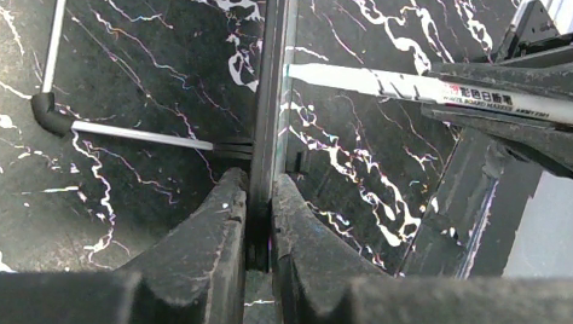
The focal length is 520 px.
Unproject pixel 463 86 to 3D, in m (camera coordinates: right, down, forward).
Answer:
(0.070, -0.030, 0.208)

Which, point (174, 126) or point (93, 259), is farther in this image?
point (174, 126)

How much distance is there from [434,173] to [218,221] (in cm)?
39.5

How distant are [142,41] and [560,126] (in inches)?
8.84

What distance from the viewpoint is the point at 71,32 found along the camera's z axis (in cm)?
28.0

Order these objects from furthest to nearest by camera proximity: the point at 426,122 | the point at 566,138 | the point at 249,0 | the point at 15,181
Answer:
the point at 426,122 → the point at 249,0 → the point at 15,181 → the point at 566,138

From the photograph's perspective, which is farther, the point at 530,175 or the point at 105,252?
the point at 530,175

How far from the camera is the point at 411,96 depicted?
0.21m

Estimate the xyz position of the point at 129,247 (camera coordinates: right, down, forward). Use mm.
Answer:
(-87, 47, 292)

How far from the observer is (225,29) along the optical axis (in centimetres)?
34.4

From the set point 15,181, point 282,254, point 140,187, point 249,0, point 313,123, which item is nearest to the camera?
point 282,254

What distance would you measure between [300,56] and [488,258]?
0.28 meters

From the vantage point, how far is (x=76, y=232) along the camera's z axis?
0.27m

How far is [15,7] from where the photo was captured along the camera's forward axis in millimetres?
262

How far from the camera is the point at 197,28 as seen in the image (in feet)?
1.08

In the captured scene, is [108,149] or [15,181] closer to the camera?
[15,181]

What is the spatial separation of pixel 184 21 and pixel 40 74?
97mm

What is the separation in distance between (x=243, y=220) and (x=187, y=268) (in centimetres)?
2.9

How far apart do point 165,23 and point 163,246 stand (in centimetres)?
25.3

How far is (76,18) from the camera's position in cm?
28.2

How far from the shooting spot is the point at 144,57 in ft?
1.00

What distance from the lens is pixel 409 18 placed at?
1.540 ft

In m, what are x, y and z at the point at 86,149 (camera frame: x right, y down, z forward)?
(-0.109, -0.007, 0.280)
